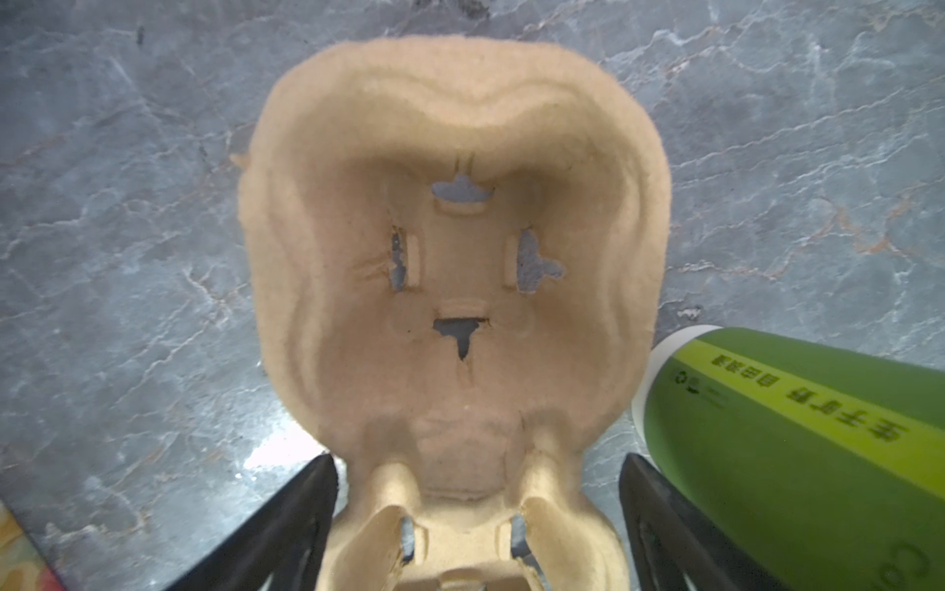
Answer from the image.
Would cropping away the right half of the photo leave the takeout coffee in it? no
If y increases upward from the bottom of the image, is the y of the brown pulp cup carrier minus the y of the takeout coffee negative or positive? positive
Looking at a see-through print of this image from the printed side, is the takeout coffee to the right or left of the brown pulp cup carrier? right
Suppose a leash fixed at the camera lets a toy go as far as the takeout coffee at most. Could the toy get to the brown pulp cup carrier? no
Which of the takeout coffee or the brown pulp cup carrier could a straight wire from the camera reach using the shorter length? the takeout coffee
